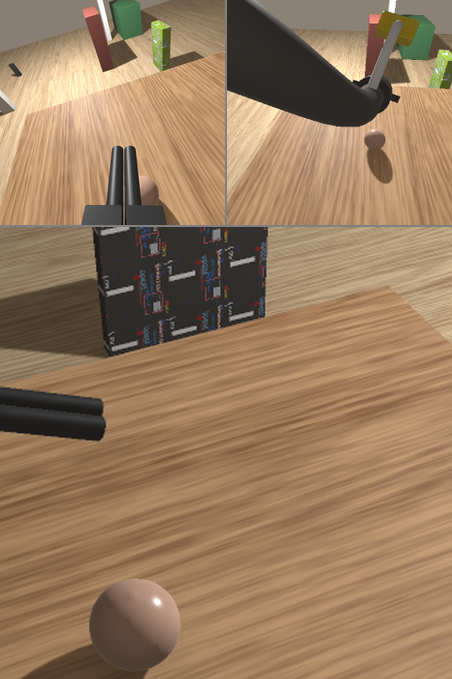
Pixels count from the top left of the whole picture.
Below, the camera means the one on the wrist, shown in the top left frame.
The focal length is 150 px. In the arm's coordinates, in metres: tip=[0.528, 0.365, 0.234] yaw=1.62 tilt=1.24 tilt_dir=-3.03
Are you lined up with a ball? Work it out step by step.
Ball: pixel (148, 191)
Going straight down, the gripper lands at: (139, 192)
Gap right in the picture ~ 0.014 m
Gap up in the picture ~ 0.001 m
Picture right, in the arm's axes = (cos(yaw), sin(yaw)) = (cos(1.62), sin(1.62)) = (-0.049, 0.999)
Picture up, in the arm's axes = (-sin(yaw), cos(yaw)) = (-0.999, -0.049)
Move = gap right * picture right + gap up * picture up = 0.014 * (-0.049, 0.999) + 0.001 * (-0.999, -0.049) = (-0.002, 0.014) m
New position = tip + move = (0.528, 0.365) + (-0.002, 0.014) = (0.526, 0.379) m
Distance to move = sqrt((-0.002)**2 + 0.014**2) = 0.014 m
Lined up (within 0.02 m)? 0.014 < 0.02, so yes
